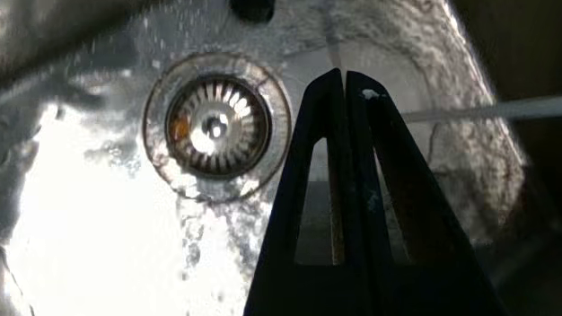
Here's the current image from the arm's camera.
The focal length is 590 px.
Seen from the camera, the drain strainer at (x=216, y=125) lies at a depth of 18.1 in.
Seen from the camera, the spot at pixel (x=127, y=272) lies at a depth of 17.4 in.
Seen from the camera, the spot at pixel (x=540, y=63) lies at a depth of 18.4 in.
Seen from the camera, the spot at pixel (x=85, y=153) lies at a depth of 16.7 in.
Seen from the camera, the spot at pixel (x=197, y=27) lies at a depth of 17.4 in.
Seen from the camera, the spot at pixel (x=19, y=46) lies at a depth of 15.3 in.
